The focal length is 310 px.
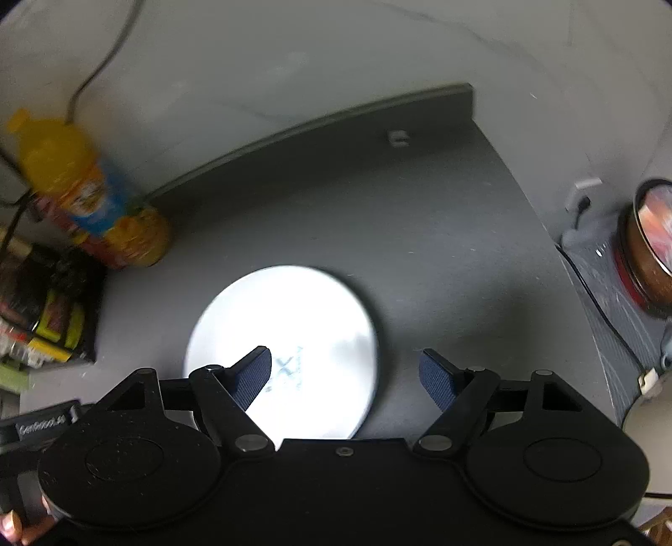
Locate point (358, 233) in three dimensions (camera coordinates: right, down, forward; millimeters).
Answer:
(13, -42, 297)

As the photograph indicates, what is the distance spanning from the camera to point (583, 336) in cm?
20.0

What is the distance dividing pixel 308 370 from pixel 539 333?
19.1 centimetres

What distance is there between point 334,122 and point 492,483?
1.133ft

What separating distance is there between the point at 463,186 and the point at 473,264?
8.9 centimetres

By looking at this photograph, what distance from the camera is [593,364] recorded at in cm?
18.8

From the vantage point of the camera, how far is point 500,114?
33.5cm

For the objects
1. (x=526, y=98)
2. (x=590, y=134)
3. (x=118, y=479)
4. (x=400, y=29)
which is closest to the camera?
(x=118, y=479)

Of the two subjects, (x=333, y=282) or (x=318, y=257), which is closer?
(x=333, y=282)

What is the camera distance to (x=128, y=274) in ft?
1.223

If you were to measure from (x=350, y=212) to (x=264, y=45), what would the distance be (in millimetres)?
194

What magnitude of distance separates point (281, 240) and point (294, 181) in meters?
0.082

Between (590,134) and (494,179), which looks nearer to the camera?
(494,179)

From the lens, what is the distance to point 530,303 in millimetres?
226

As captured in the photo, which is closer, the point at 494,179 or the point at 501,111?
the point at 494,179

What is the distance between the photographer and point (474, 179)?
29.0 centimetres

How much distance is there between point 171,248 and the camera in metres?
0.363

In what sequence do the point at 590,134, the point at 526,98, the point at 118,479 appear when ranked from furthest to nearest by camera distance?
the point at 590,134
the point at 526,98
the point at 118,479

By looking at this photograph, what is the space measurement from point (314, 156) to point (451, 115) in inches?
6.73

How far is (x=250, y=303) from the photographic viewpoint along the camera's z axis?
267 mm

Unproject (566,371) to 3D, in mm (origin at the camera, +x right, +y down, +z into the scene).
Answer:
(176, 74, 194)

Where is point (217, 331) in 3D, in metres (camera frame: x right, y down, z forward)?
(-0.115, 0.048, 0.262)

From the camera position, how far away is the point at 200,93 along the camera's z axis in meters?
0.261
